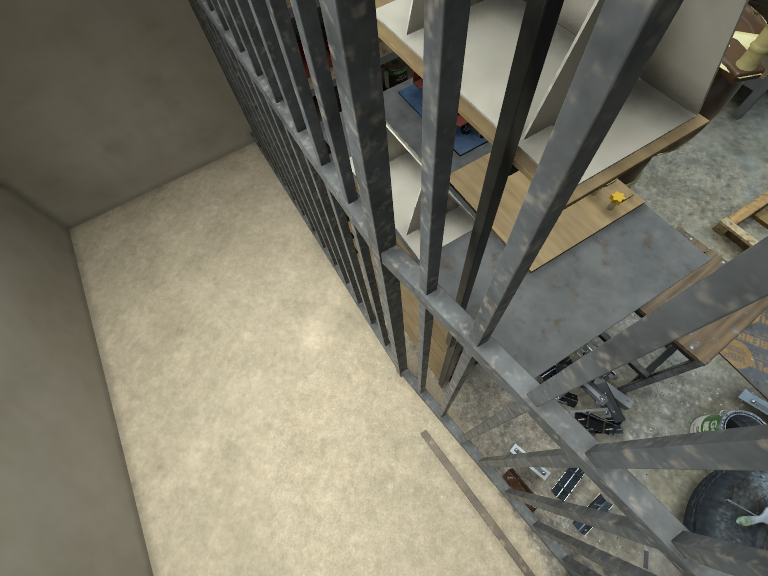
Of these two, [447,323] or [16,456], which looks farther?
[16,456]

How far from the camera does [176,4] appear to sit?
168.6 centimetres

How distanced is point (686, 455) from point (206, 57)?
2.382m

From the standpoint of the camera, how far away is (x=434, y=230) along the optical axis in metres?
0.485

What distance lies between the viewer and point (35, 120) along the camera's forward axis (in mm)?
1742

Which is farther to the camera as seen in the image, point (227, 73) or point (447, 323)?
point (227, 73)

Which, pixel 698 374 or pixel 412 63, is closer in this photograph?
pixel 412 63

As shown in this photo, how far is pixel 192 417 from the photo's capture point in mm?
1693

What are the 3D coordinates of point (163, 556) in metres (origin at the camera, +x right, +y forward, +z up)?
(-0.872, 1.468, -1.061)

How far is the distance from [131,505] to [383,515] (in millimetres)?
1039

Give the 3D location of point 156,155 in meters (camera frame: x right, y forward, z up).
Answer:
(-1.324, 2.162, 0.771)

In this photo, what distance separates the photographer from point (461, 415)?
5.272 feet

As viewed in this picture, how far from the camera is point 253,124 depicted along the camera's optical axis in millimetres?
1881

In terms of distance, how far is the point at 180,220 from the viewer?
7.200 ft

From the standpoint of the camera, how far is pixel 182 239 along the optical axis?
2.133 metres

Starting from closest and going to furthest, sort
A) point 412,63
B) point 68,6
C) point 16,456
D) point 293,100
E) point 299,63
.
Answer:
1. point 412,63
2. point 299,63
3. point 293,100
4. point 16,456
5. point 68,6

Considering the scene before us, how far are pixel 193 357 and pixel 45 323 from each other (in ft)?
2.009

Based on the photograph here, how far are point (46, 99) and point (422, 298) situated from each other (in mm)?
2113

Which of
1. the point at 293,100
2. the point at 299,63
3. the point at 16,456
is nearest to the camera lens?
the point at 299,63

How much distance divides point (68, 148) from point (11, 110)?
253mm

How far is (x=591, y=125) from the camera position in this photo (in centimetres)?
21.5

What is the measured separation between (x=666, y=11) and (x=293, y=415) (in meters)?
1.733

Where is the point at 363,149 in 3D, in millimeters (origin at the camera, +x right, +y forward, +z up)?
(-26, 475, 177)
